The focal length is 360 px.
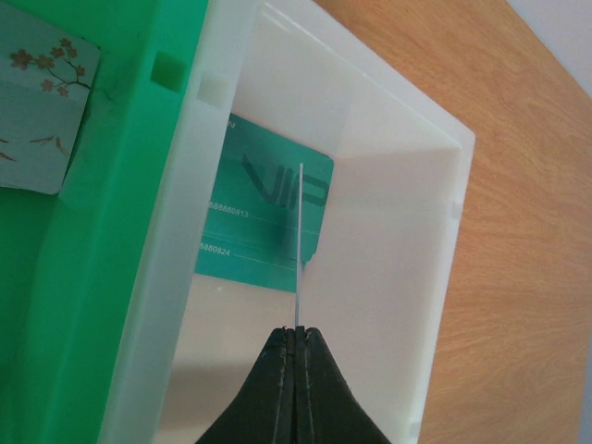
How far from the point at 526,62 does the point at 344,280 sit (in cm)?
33.2

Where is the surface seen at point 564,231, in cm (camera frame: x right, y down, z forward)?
(34.8, 1.6, 46.0)

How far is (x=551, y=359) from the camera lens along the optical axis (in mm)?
466

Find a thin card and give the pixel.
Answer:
(299,240)

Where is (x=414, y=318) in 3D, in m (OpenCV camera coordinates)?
(0.049, 0.040, 0.144)

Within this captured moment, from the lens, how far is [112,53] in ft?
0.409

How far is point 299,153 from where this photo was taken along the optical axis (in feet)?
0.609

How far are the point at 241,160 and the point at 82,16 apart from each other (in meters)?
0.078

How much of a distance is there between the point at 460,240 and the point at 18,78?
0.303m

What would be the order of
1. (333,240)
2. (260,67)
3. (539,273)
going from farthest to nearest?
(539,273)
(333,240)
(260,67)

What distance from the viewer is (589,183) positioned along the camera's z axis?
0.509 m

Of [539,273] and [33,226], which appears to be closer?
[33,226]

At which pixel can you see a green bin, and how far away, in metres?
[111, 305], 0.070 metres

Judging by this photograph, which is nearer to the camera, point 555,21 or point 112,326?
point 112,326

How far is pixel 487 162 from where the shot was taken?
32.4 centimetres

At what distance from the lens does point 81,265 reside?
7.1 centimetres

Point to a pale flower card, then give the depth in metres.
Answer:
(37,121), 0.117 metres

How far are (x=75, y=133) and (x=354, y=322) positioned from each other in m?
0.136

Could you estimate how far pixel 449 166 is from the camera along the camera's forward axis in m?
0.147

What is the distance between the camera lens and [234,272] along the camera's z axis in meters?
0.170

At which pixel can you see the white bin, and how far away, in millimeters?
(388, 305), 154 millimeters
